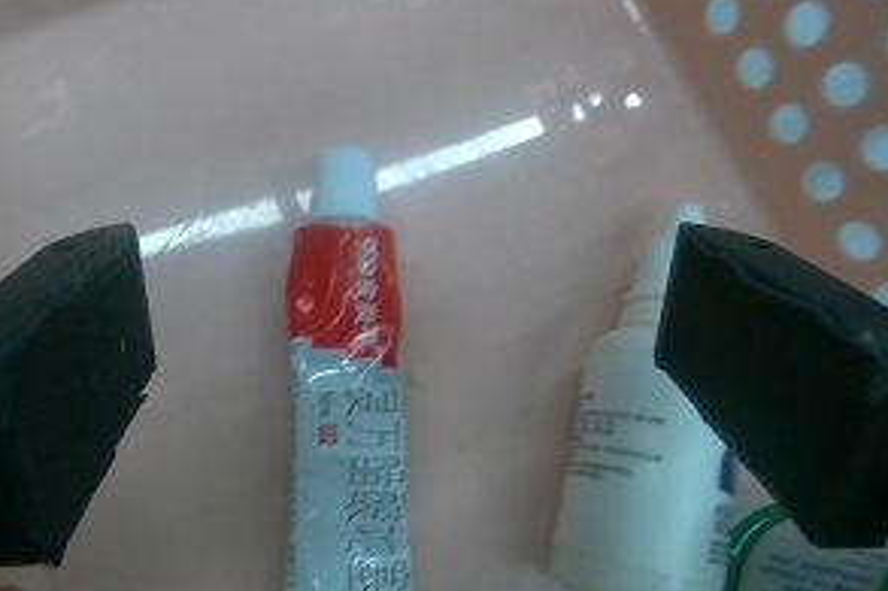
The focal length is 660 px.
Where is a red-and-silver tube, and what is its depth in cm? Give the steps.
Pixel: (337, 395)
Endpoints: (292, 406), (404, 406)
Size in pixels = 404 - 292 = 112 px
Real size ≈ 2.2 cm
Depth = focal length × real size / size in pixels = 660 × 2.2 / 112 = 13.0 cm
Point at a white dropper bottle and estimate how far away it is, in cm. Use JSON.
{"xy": [640, 471], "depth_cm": 11.9}
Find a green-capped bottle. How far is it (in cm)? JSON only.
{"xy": [813, 589], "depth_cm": 10.4}
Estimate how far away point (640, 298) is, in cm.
13.4
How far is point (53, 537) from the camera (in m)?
0.073
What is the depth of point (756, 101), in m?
0.151
